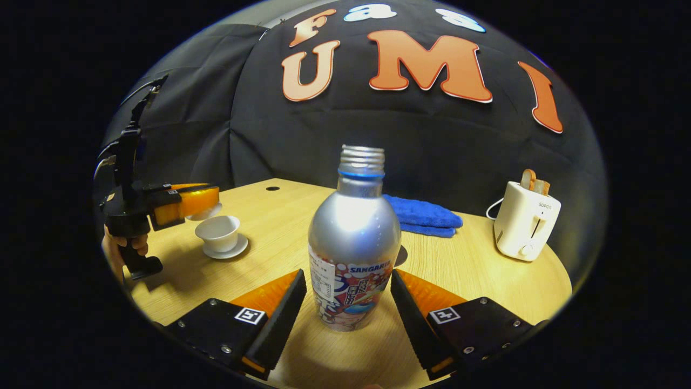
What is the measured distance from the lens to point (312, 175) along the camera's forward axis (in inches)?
25.95

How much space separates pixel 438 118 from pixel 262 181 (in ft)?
2.366

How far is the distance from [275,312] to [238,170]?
0.983 m

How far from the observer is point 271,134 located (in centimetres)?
65.3

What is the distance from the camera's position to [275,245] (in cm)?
29.4

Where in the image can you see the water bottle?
(353, 243)

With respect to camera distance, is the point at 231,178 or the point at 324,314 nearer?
the point at 324,314

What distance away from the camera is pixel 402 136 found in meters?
0.451

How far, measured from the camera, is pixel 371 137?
0.494 meters

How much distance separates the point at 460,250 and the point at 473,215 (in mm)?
239

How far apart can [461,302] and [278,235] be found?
33.0 centimetres

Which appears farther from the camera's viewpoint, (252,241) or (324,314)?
(252,241)

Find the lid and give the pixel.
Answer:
[204, 212]

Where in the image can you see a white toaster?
[526, 221]

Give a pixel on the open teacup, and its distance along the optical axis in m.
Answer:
[218, 233], 0.260 m

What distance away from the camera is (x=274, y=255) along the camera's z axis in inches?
10.52

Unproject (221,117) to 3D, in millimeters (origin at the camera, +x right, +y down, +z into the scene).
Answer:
(-665, -487, 636)

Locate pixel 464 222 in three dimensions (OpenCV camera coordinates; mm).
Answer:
(328, 76, 405)

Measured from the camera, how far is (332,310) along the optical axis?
0.383ft

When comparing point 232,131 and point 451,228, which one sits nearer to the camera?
point 451,228

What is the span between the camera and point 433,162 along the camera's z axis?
1.448 feet
